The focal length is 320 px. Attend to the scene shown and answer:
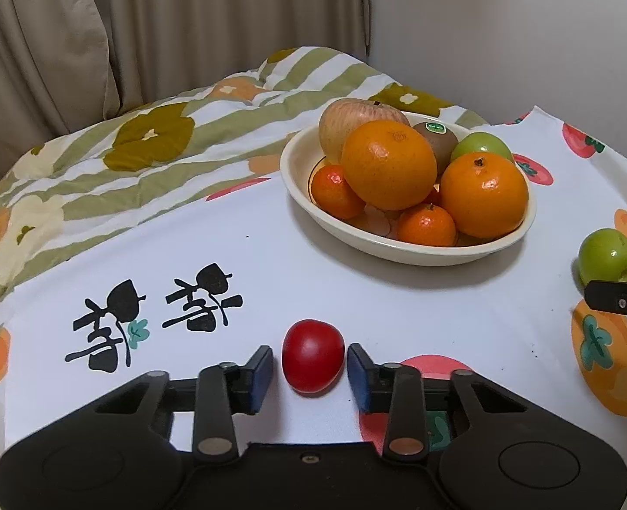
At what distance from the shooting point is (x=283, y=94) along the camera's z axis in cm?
80.6

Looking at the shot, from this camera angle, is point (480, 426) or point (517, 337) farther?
point (517, 337)

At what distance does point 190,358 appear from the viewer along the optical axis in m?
0.165

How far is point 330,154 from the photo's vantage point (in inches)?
9.52

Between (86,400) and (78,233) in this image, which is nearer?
(86,400)

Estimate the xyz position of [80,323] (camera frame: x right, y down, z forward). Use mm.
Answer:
(-164, 44, 181)

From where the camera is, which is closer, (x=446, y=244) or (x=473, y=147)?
(x=446, y=244)

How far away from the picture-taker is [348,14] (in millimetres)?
1081

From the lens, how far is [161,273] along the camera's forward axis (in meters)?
0.209

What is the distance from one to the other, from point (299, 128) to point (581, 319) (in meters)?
0.658

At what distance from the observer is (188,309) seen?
7.39 inches

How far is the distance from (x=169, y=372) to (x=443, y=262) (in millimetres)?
167

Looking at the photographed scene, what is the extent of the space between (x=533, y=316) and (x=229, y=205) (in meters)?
0.241

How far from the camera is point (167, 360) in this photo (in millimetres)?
163

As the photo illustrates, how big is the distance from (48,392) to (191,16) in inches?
48.10

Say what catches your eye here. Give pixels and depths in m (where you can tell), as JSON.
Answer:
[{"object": "loose green apple", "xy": [607, 256]}, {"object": "small red fruit", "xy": [312, 355], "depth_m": 0.142}, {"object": "white printed cloth", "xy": [236, 260], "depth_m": 0.214}, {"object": "cream bowl", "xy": [406, 251], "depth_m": 0.170}]

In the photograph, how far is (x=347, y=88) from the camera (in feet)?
2.923

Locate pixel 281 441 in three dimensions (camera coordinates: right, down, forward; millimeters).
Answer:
(-15, 87, 134)
